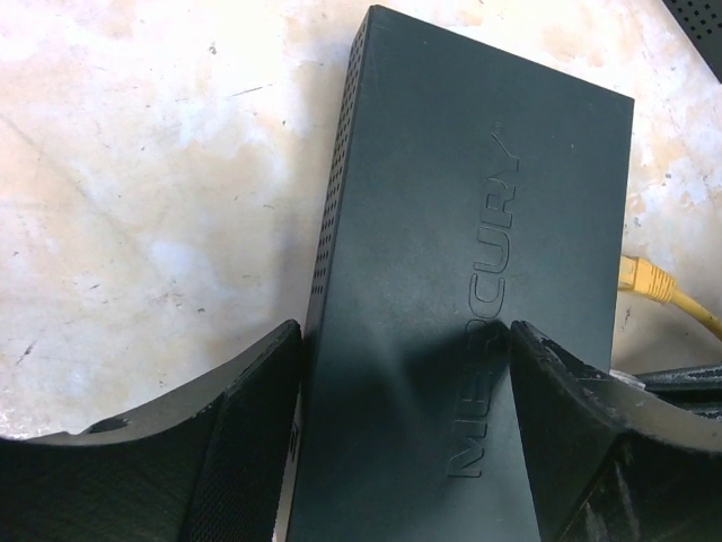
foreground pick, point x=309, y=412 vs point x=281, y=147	point x=309, y=412
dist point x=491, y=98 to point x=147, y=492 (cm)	13.7
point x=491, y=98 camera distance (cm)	15.0
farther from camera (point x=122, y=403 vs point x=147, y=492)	point x=122, y=403
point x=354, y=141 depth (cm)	13.8
